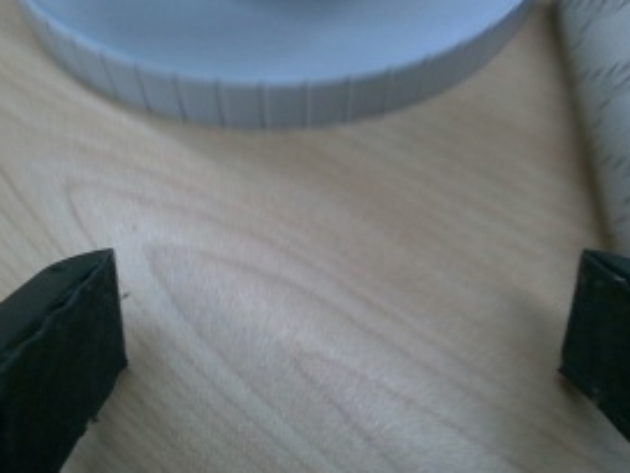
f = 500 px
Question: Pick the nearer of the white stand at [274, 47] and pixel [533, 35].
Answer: white stand at [274, 47]

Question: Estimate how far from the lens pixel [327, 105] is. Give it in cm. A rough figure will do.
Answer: 12

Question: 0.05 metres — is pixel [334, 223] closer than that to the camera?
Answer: no

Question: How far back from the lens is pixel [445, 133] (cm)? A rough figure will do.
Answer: 13

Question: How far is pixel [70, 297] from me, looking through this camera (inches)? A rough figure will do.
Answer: 3

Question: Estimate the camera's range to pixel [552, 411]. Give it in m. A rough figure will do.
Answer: 0.10

